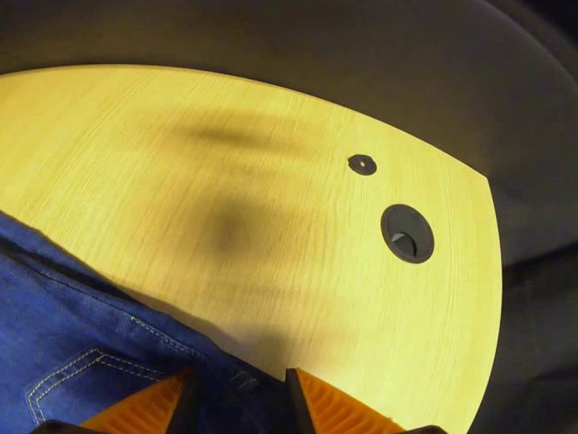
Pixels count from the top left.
Q: Tell me the distance from the viewpoint to the surface at (459, 148). [millimetres] Digits only.
A: 265
Q: Do you have the stitched back pocket in sight?
A: Yes
